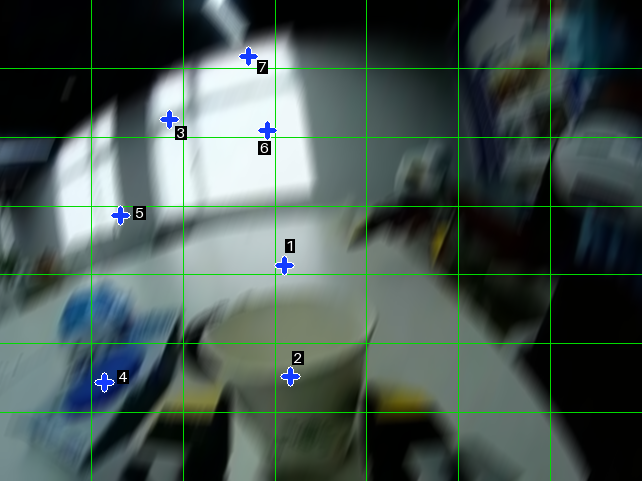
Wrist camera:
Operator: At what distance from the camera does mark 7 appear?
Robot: around 7.1 feet
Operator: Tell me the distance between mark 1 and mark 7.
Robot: around 8.7 feet
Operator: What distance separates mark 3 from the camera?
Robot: around 7.7 feet
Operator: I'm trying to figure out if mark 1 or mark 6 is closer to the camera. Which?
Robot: mark 1
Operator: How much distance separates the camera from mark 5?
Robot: around 8.5 feet
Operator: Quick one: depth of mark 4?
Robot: around 0.5 feet
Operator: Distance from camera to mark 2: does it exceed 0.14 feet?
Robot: yes
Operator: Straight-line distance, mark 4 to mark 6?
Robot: around 8.1 feet
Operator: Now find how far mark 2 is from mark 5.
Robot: around 11.7 feet
